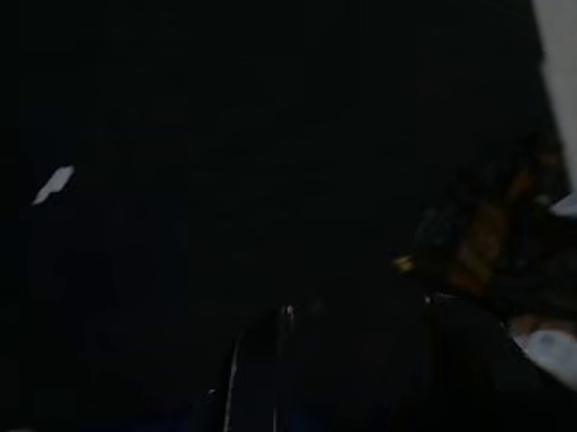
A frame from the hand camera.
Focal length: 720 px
| depth to the surface at 519,233 | 81.8 cm |
| the surface at 547,207 range from camera | 83.5 cm |
| camera range to the surface at 30,298 | 76.8 cm |
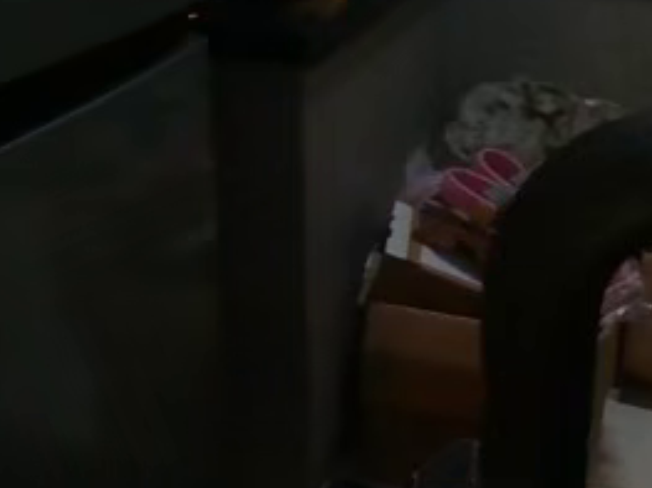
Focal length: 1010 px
| depth to the surface at 457,221 | 155.8 cm |
| the surface at 375,276 range from camera | 158.6 cm |
| camera range to the surface at 442,266 | 154.7 cm |
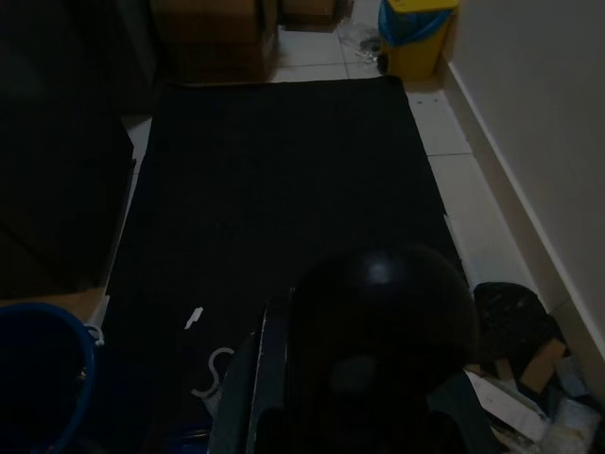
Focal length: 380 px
| depth to the surface at 497,149 | 102.2 cm |
| the surface at 262,331 range from camera | 7.9 cm |
| camera range to the surface at 272,19 | 135.0 cm |
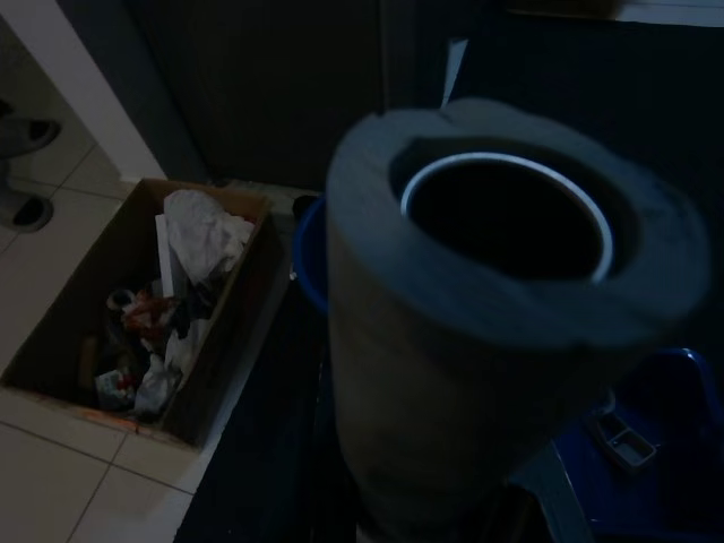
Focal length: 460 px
| depth to the surface at 421,519 | 6.7 cm |
| the surface at 182,157 range from camera | 108.3 cm |
| camera range to the surface at 155,500 | 80.5 cm |
